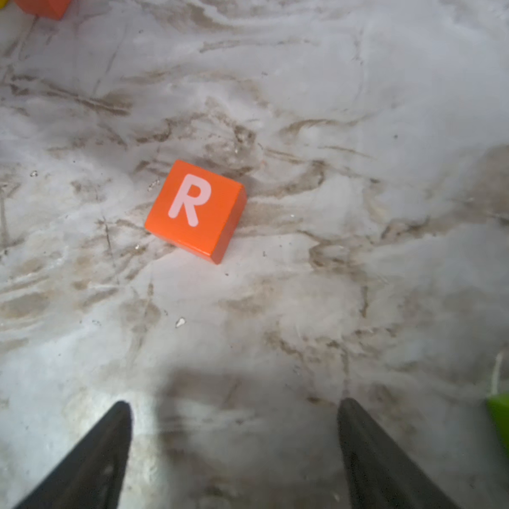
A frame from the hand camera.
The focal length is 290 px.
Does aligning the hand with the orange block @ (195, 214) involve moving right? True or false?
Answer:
False
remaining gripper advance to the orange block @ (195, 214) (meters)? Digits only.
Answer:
0.04
